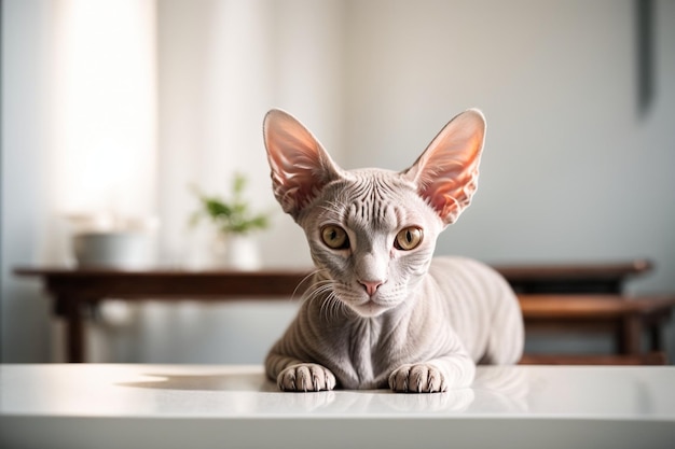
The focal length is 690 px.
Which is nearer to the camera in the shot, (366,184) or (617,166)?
(366,184)

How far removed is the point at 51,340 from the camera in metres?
2.68

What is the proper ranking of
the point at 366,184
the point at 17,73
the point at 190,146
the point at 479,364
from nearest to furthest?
the point at 366,184 < the point at 479,364 < the point at 17,73 < the point at 190,146

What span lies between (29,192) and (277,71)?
1.20 metres

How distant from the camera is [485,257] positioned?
3.19m

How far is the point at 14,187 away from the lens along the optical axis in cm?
252

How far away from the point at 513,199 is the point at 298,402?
8.83 ft

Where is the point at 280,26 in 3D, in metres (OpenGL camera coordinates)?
(-0.26, 0.90, -3.15)

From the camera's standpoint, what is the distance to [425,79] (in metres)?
3.25

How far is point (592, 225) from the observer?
3164 mm

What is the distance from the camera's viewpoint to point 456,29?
3.24 meters

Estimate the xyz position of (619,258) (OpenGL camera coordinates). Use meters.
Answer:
(1.28, -0.16, -3.13)

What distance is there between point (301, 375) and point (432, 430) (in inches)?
9.1

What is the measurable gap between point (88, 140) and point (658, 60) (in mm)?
2477

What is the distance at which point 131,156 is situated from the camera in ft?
9.20

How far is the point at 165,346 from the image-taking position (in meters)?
2.93

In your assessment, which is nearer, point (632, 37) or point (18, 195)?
point (18, 195)

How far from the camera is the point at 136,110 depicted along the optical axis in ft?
9.25

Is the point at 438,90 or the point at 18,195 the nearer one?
the point at 18,195

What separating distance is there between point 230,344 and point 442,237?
108 centimetres

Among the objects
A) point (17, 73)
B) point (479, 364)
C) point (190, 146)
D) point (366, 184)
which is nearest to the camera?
point (366, 184)

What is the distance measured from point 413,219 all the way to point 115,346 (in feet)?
7.91

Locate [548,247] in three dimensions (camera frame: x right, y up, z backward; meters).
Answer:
(0.97, -0.10, -3.19)
